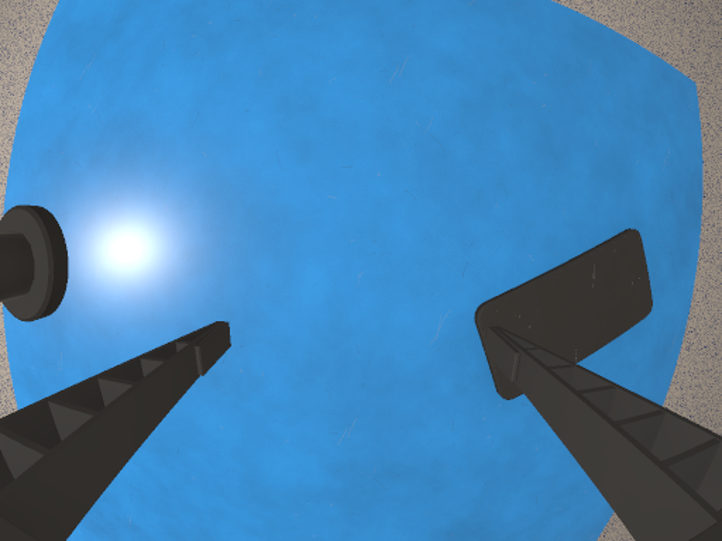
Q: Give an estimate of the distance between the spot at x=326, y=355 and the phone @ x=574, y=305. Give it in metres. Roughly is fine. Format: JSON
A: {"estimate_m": 0.17}
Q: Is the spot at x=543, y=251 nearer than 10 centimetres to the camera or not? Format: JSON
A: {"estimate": false}
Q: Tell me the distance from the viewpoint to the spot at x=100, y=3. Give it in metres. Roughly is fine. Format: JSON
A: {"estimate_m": 0.18}
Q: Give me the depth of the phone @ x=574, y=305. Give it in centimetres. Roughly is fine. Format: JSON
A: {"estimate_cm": 21}
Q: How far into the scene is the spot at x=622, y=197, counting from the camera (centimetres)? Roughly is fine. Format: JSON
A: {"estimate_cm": 21}
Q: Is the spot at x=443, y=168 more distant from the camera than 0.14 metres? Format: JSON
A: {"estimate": true}
